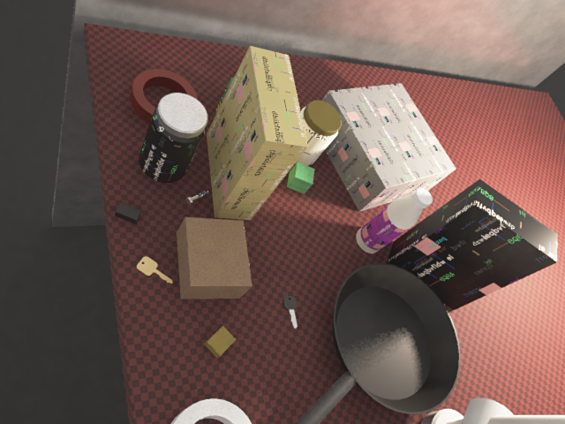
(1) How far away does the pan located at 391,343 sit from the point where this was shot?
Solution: approximately 80.7 centimetres
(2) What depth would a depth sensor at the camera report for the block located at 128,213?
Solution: approximately 71.0 centimetres
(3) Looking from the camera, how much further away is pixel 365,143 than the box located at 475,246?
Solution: approximately 12.1 centimetres
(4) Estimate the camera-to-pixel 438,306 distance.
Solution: approximately 84.3 centimetres
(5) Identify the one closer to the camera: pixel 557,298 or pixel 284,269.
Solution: pixel 284,269
